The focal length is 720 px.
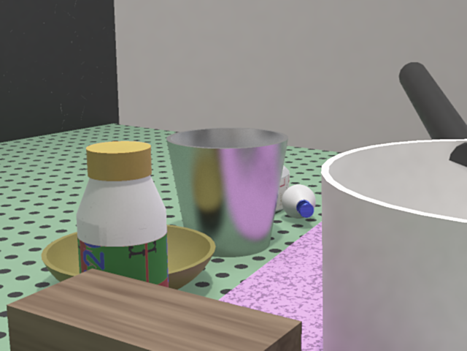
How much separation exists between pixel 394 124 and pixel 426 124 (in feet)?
13.222

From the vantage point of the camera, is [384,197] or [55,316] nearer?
[55,316]

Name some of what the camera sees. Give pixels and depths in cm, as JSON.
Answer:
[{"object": "cup", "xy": [229, 185], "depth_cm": 47.7}]

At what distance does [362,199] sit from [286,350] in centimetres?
6.4

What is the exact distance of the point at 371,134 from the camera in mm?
4338

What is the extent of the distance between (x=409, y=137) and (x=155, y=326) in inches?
170.58

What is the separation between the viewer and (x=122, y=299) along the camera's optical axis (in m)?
0.276

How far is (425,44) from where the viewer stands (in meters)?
4.326

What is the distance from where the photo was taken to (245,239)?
0.495 meters

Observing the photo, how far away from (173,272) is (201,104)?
3.597m

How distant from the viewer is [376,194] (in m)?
0.380

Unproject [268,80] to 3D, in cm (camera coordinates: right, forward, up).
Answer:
(20.0, 406.0, 53.4)

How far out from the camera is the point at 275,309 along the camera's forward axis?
406 mm

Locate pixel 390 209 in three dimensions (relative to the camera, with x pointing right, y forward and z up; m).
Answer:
(0.057, 0.259, -0.012)

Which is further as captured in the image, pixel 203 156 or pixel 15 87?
pixel 15 87

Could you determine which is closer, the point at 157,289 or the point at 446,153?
the point at 157,289

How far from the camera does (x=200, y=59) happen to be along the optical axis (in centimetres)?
390.9

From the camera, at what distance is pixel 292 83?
4108 mm
